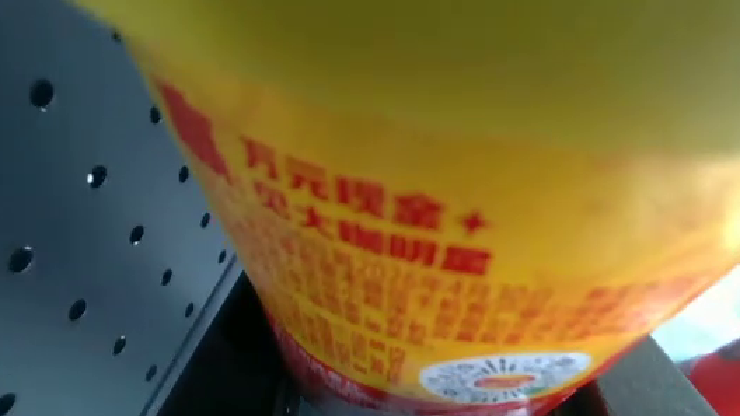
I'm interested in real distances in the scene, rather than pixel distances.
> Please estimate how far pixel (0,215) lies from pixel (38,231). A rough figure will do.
1 cm
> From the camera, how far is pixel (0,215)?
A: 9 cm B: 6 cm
A: 9 cm
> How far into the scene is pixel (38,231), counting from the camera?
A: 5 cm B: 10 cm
B: 10 cm
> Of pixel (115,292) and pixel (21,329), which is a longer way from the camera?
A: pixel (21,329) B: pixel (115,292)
B: pixel (115,292)
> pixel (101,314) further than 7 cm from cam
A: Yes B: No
A: Yes
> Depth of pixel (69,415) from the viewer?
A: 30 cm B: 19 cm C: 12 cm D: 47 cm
C: 12 cm
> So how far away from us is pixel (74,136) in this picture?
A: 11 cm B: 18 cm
A: 11 cm
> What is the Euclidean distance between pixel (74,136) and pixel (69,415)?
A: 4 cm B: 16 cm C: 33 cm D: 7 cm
D: 7 cm
